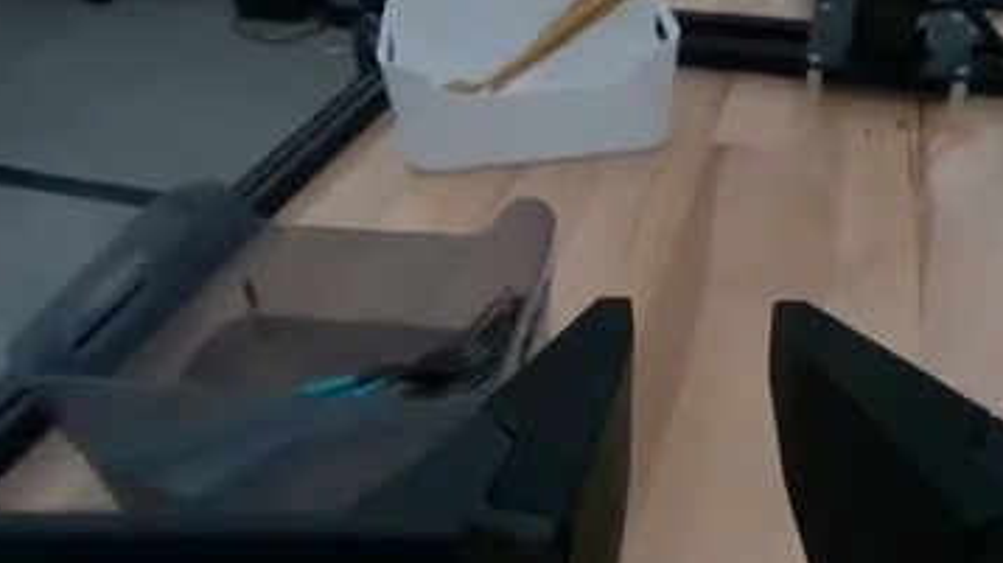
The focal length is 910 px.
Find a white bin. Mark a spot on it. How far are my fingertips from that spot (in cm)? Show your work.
Where the fingertips would meet: at (717, 352), depth ≈ 11.0 cm
White bin: at (586, 105), depth ≈ 58.6 cm
Ahead = object depth - fingertip depth = 58.6 - 11.0 = 47.6 cm
Right of the fingertips ≈ -4.0 cm
Down from the fingertips ≈ -7.6 cm
Total distance = sqrt(ahead^2 + right^2 + down^2) = sqrt(47.6^2 + (-4.0)^2 + (-7.6)^2) = 48.4 cm
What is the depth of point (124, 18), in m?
3.05
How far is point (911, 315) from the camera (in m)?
0.47
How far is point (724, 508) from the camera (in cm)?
37.5
